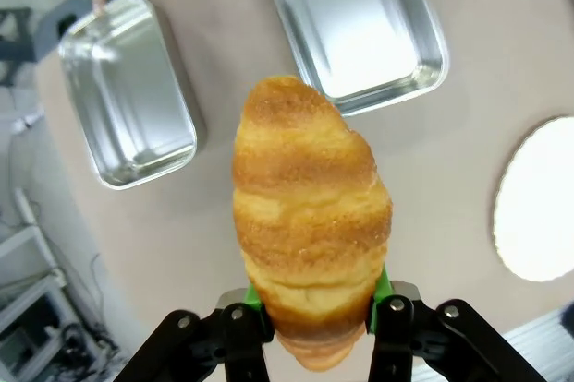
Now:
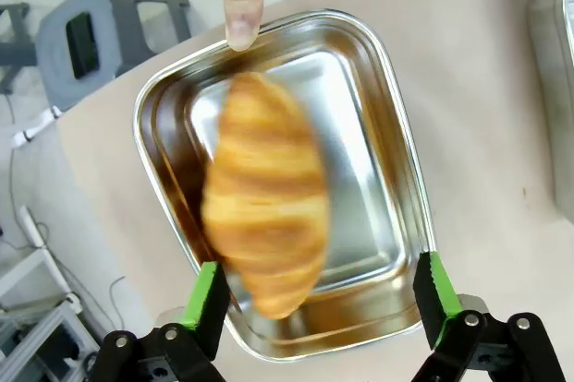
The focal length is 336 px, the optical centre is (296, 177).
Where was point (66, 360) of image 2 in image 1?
[46, 328]
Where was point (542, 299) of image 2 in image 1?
hidden
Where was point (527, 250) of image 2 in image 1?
hidden
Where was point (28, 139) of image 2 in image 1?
[27, 126]
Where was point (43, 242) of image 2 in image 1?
[35, 219]
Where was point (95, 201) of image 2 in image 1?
[49, 114]
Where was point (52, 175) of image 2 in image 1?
[45, 158]
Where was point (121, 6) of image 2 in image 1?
hidden
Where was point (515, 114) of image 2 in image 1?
[270, 38]
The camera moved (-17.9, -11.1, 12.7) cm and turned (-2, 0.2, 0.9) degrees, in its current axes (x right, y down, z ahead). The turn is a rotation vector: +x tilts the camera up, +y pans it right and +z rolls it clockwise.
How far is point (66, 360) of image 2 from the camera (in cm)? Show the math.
In image 1: (46, 328)
Lens distortion: too large to triangulate
Depth by eye ≈ 115.7 cm
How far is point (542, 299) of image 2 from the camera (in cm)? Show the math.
In image 1: hidden, so can't triangulate
Depth by eye ≈ 23.8 cm
